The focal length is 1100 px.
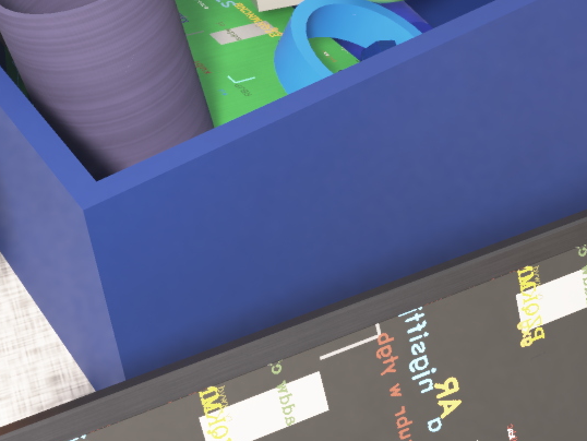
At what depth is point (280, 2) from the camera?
0.655 meters

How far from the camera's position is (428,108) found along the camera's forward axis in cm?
49.1

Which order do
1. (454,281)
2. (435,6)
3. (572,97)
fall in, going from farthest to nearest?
(435,6)
(572,97)
(454,281)

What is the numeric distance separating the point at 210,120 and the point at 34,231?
0.328ft

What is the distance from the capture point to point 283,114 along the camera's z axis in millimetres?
442

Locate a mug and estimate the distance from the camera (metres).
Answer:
[100, 54], 0.466 metres

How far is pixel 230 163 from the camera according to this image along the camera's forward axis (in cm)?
43.8

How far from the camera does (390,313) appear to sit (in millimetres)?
364

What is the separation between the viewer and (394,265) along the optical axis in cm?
54.9

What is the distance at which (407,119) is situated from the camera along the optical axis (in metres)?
0.487

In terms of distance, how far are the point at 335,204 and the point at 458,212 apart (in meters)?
0.089

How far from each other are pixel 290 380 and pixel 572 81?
263mm

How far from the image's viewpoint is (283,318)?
0.520 meters

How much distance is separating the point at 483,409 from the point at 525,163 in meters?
0.209

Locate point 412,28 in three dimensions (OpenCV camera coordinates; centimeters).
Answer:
(6.7, -10.7, 61.4)

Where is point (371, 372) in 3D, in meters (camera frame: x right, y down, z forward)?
(0.026, 0.051, 0.366)

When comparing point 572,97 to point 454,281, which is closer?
point 454,281
